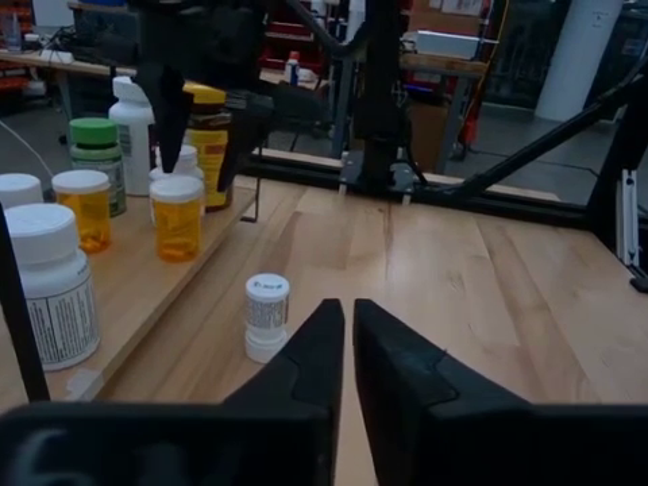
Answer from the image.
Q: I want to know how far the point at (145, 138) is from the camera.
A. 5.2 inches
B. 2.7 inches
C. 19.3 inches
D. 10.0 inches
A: C.
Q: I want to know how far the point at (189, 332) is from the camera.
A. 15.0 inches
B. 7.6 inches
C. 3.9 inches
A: A.
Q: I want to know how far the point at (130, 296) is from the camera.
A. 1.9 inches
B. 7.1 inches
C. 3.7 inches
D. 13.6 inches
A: D.
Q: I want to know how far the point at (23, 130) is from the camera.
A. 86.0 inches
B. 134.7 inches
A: B.
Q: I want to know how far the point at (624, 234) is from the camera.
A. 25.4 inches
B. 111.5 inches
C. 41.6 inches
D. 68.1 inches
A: A.
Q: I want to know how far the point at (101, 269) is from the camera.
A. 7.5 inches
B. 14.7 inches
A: B.
